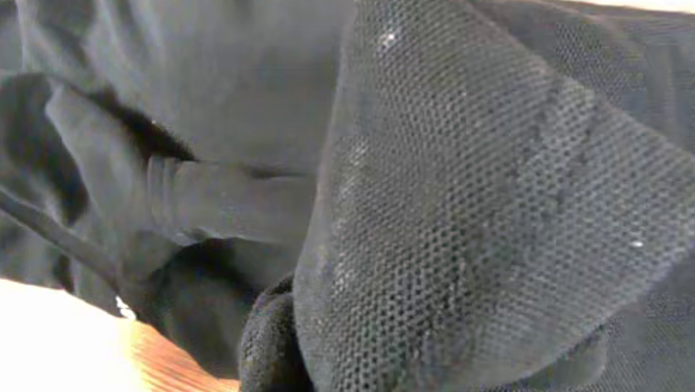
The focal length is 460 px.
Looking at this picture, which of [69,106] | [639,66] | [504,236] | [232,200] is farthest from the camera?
[69,106]

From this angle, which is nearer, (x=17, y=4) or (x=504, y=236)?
(x=504, y=236)

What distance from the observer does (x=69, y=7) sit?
22.7 centimetres

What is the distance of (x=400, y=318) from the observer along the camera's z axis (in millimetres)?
59

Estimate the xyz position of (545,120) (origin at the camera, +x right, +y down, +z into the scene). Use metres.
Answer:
(0.025, -0.009, 0.058)

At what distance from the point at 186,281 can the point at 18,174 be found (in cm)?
9.6

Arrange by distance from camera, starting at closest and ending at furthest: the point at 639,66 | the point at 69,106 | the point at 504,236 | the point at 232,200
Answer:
the point at 504,236 → the point at 639,66 → the point at 232,200 → the point at 69,106

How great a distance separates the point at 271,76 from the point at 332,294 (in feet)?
0.496

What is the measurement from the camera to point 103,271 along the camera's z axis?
22.5 centimetres

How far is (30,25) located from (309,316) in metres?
0.247

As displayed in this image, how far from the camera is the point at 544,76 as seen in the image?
6.0cm

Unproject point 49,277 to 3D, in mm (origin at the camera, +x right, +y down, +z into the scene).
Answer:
(-169, 46, 249)

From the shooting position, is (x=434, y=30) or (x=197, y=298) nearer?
(x=434, y=30)

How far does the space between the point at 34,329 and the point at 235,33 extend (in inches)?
10.49

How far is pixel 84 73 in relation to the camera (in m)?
0.230

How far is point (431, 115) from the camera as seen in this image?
2.43 inches

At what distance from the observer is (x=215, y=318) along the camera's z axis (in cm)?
21.1

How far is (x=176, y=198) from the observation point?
7.53 inches

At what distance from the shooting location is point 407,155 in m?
0.063

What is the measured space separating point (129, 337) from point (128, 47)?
16.7 cm

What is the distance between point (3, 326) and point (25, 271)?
13.0cm

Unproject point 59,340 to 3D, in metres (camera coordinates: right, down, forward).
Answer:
(-0.198, 0.100, 0.299)

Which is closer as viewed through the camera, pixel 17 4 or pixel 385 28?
pixel 385 28
